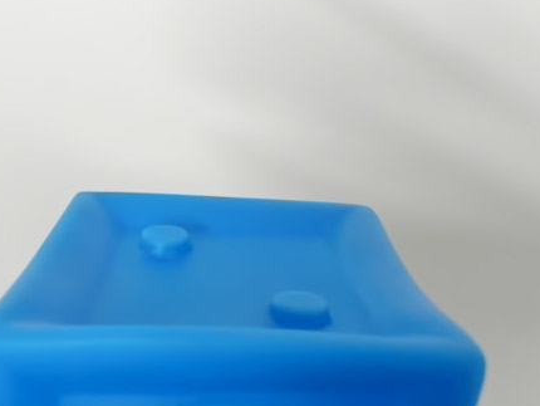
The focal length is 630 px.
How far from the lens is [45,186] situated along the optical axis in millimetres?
242

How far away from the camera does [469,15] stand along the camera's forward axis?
0.769ft

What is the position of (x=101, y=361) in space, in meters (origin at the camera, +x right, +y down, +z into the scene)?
(-0.018, 0.017, 0.068)

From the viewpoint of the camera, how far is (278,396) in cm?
7.1

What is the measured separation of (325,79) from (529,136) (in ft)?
0.265

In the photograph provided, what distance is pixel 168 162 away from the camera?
0.795 ft

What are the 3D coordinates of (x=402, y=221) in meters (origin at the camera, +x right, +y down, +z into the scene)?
(0.052, 0.007, 0.255)

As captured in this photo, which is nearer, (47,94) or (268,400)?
(268,400)

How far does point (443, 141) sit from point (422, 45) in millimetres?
37

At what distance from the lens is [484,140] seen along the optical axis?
24.8cm

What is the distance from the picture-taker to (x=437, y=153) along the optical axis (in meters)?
0.248

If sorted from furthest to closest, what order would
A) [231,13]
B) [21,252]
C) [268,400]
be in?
[21,252], [231,13], [268,400]

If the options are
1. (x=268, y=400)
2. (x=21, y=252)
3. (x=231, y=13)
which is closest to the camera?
(x=268, y=400)

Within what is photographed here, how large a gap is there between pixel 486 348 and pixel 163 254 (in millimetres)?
218

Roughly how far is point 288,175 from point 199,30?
63mm

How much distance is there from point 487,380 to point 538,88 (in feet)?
0.402

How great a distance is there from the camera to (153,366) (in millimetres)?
68

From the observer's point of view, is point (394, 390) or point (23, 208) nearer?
point (394, 390)

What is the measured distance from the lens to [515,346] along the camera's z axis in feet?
0.897

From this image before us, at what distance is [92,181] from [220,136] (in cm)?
5.3

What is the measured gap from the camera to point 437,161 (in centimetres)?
24.9

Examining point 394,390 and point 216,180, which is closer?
point 394,390

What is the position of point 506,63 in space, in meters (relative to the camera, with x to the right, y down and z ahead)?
(0.086, -0.051, 0.240)
